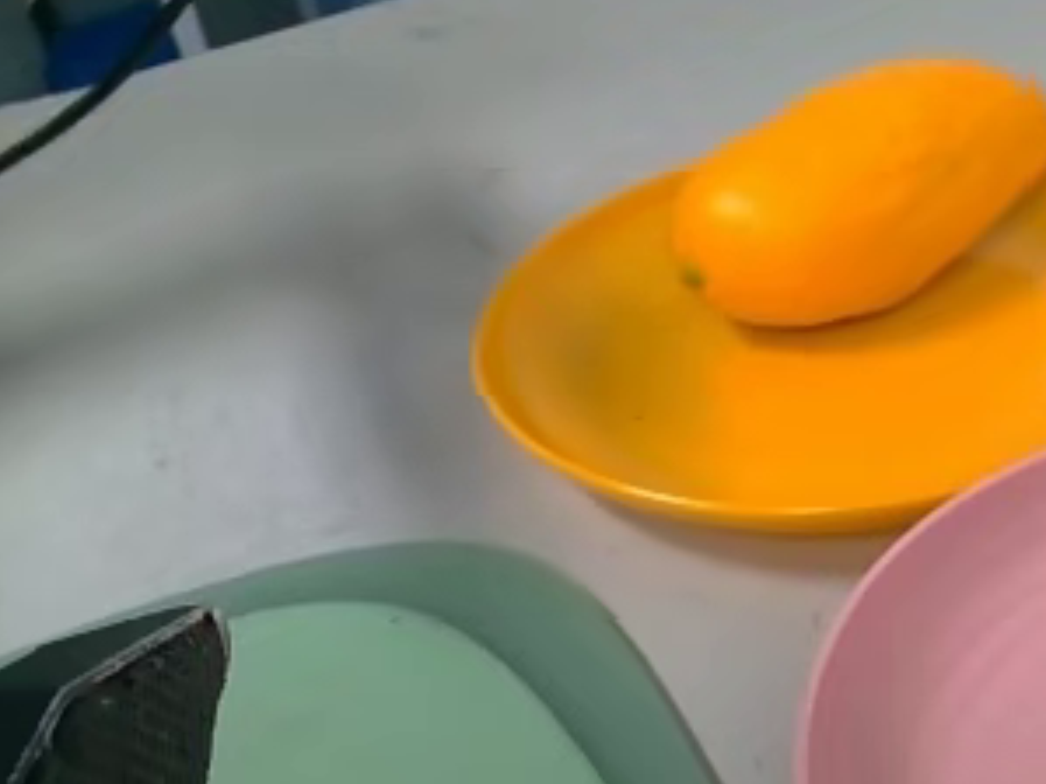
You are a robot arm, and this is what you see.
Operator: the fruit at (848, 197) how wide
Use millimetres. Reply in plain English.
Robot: From the image, the width of the fruit at (848, 197) is estimated at 59 mm.
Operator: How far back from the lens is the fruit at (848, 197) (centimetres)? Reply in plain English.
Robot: Measured from the camera, the fruit at (848, 197) is 34.9 cm away.
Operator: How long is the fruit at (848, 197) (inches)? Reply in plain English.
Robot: The estimated length of the fruit at (848, 197) is 4.2 in.
